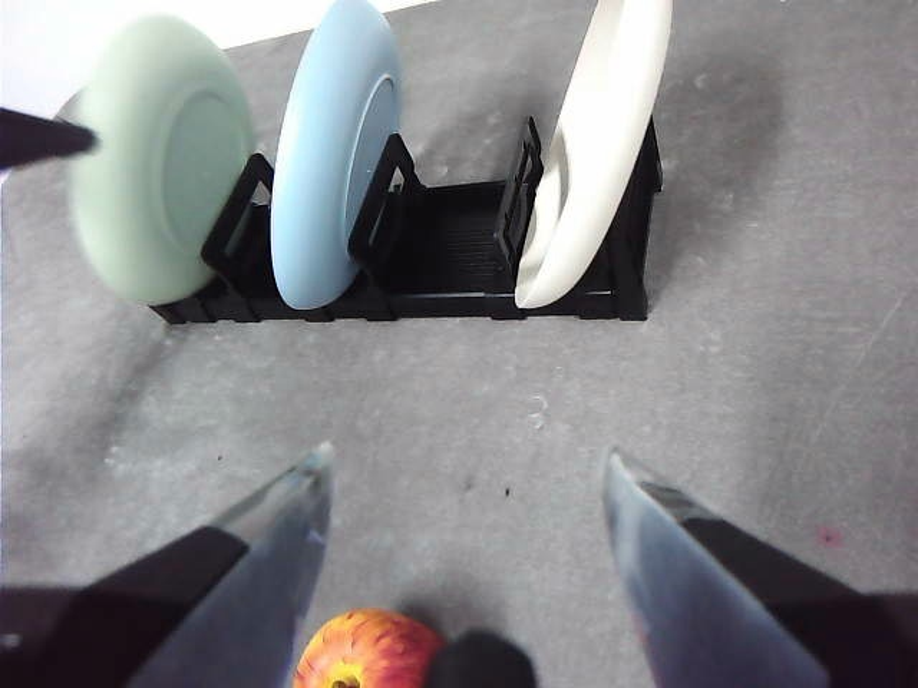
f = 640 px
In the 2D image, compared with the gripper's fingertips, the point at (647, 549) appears lower.
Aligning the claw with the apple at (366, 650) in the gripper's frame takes 2 in left and 6 in down.
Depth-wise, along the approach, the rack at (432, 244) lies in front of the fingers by 15 in.
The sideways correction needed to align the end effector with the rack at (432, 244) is 1 in left.
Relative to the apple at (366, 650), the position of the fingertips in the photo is higher.
